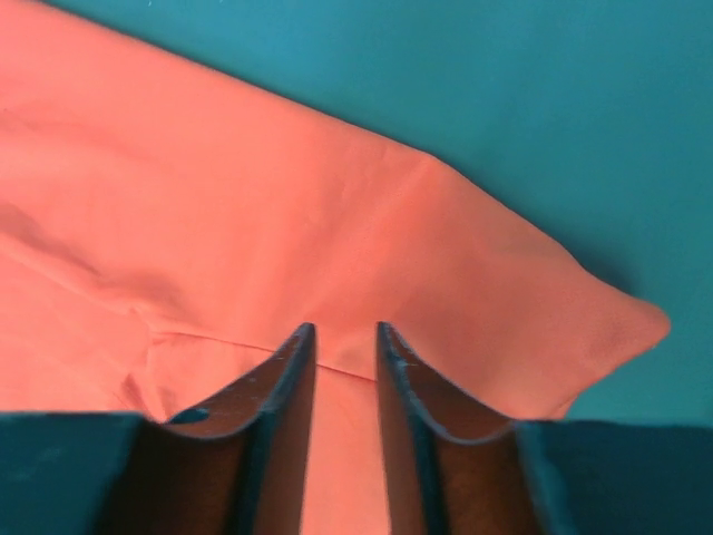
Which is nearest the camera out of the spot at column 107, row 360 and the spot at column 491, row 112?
The closer one is the spot at column 491, row 112.
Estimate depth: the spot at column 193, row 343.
It's roughly 0.22 m from the lens.
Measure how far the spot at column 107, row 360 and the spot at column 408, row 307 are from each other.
Estimated: 0.17 m.
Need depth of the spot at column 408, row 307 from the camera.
About 0.19 m.
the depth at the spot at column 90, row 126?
Depth: 0.22 m.
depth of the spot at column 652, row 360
Roughly 0.19 m from the viewpoint.
